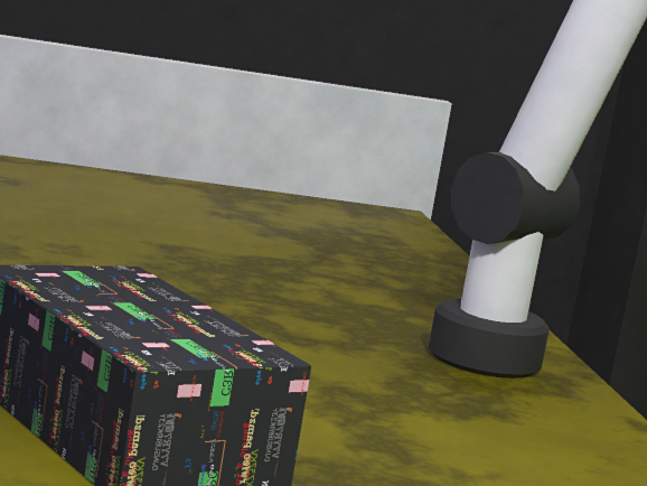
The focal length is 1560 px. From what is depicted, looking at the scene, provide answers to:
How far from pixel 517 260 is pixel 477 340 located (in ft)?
0.197

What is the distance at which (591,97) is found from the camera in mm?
997

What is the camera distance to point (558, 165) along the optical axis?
101.7 cm

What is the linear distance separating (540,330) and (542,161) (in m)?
0.116

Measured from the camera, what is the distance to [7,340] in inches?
32.04

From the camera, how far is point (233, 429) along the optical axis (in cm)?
73.9

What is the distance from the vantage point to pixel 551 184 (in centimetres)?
102.4

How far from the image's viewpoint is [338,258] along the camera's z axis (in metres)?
1.329

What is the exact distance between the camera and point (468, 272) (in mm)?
1055

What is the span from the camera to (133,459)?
0.712m

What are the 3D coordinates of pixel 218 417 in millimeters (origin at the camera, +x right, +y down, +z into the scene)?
(-49, 82, 733)

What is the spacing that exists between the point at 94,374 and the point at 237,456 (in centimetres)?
7.9

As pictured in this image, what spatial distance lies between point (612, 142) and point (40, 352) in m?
2.153

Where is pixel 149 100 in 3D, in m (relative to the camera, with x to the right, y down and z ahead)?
(-0.174, -0.142, 1.558)

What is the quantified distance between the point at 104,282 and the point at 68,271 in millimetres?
25

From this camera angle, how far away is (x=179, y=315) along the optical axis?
0.806m

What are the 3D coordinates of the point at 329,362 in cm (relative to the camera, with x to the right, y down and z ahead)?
(0.4, 7.7, 100.7)
